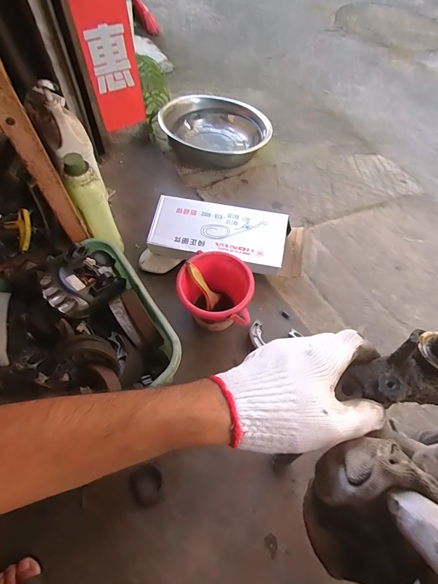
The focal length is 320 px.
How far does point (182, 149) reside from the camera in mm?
1005

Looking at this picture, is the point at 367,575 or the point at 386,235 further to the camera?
the point at 386,235

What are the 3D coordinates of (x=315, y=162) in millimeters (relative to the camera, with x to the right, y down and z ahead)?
(348, -464, 1141)

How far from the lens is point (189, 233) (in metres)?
0.75

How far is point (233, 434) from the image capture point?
0.22 m

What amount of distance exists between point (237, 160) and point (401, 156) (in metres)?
0.93

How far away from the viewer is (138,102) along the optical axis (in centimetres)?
98.3

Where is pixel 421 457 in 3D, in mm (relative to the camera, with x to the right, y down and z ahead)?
(138, 113, 217)

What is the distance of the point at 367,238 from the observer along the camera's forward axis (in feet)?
3.13

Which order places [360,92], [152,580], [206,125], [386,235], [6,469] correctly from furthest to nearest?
[360,92], [206,125], [386,235], [152,580], [6,469]

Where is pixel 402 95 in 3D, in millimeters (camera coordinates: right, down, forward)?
(1010, -1077, 1743)

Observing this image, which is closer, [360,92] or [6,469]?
[6,469]

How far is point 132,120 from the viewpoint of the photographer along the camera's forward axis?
1007mm

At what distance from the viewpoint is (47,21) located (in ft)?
2.40

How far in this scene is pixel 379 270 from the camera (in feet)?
2.90

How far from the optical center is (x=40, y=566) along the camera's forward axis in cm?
50.0

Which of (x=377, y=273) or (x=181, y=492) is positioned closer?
(x=181, y=492)

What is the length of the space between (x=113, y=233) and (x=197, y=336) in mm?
316

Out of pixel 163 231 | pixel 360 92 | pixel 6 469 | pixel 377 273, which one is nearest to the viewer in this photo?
pixel 6 469

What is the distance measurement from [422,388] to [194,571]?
0.49m

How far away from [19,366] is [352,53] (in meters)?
2.56

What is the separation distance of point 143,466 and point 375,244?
33.16 inches

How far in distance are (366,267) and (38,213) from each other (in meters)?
0.84
